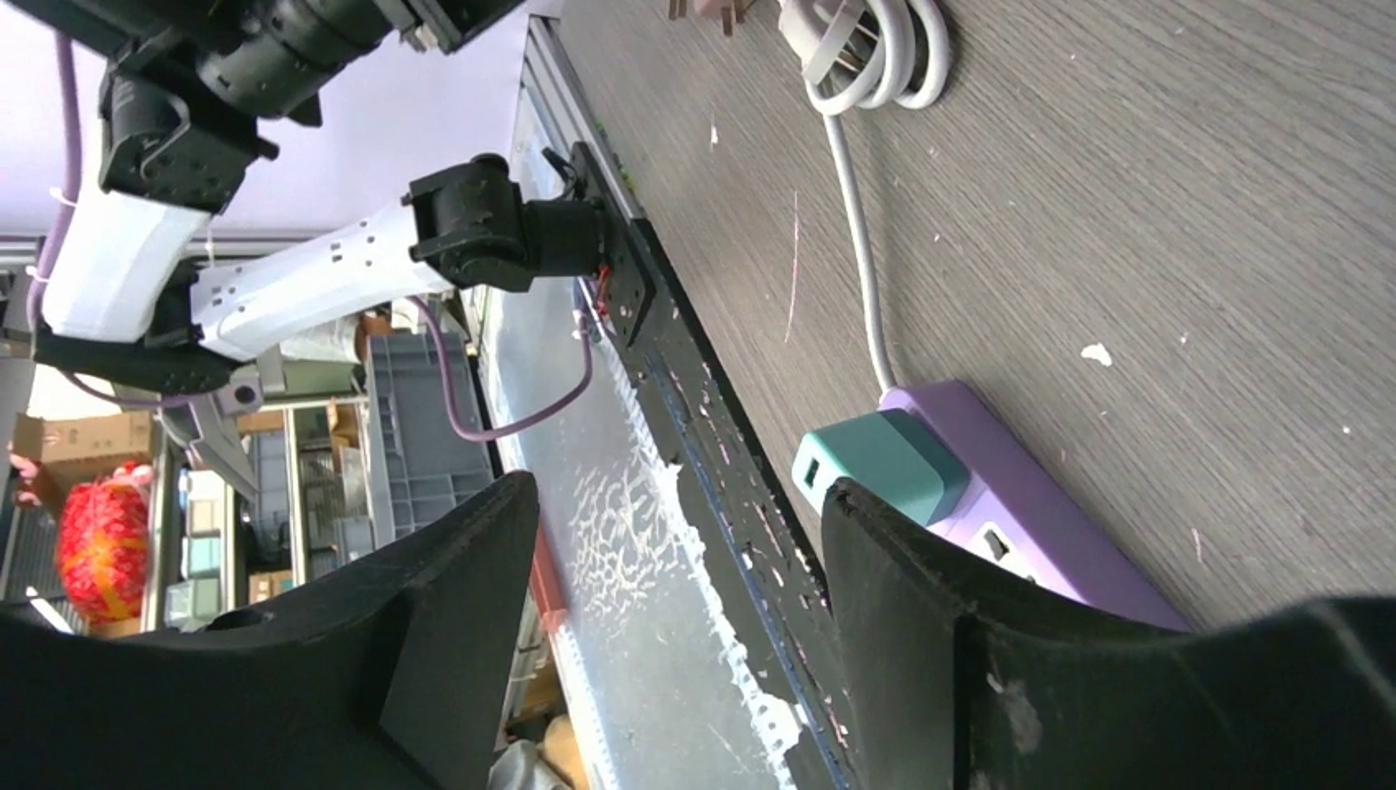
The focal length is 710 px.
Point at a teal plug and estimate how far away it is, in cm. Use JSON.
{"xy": [873, 466], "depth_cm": 23.7}
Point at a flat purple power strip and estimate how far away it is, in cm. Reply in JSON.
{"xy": [1037, 535], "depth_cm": 22.8}
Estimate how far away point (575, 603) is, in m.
0.79
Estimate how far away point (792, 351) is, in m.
0.39
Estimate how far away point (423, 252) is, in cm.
50.2
